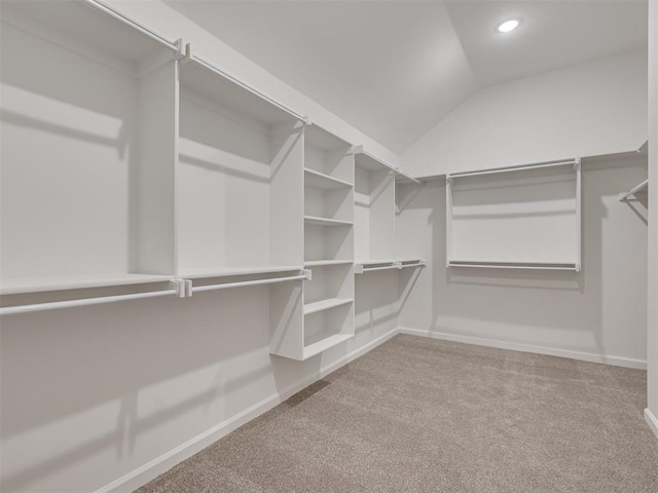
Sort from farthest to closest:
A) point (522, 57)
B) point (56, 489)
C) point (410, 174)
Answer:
point (410, 174) > point (522, 57) > point (56, 489)

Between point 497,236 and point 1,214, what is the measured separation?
3961mm

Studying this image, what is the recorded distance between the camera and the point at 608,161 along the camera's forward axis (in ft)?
10.2

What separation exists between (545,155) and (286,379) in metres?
3.36

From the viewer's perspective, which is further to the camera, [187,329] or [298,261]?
[298,261]

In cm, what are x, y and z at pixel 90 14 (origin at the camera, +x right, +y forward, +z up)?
(-86, 117, 84)

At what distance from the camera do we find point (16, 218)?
1.19 m

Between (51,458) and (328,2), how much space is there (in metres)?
2.67

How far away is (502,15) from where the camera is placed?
2588 millimetres

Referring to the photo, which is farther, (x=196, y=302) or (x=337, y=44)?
(x=337, y=44)

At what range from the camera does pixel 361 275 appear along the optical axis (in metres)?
3.39

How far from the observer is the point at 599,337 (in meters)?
3.21

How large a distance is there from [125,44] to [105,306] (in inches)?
44.0

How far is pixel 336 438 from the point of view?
1.91 meters

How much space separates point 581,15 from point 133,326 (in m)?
3.86

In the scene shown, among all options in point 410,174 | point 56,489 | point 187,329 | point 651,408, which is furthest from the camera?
point 410,174

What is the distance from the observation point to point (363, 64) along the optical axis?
257 centimetres

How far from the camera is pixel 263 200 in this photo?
219cm

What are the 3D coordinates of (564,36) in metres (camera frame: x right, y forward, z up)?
(2.08, 2.85, 1.85)

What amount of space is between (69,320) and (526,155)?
4032 mm

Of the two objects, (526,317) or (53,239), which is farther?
(526,317)

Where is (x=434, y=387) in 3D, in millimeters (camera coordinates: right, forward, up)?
(847, 2605, -1136)

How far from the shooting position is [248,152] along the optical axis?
2.09 meters
